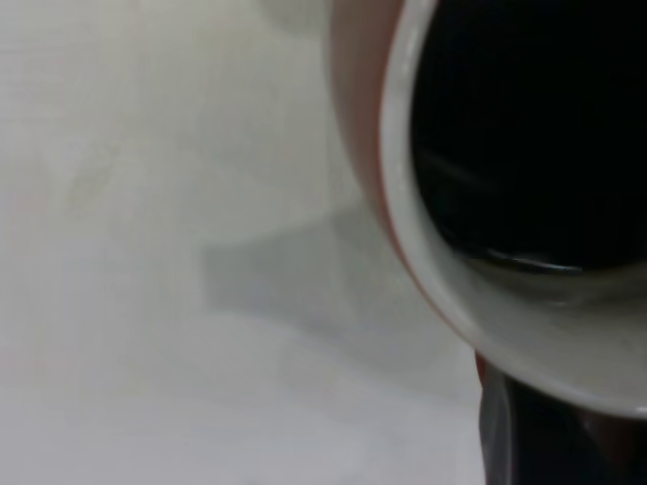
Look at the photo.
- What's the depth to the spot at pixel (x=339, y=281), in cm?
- around 20.1 cm
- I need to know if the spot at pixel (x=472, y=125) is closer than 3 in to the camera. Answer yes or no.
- no
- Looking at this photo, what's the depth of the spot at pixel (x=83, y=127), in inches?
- around 7.2 in
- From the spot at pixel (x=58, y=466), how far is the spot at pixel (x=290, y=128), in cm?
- around 16.0 cm
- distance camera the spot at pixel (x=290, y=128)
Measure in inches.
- around 7.1 in
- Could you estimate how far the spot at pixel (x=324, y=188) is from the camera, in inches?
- around 7.4 in
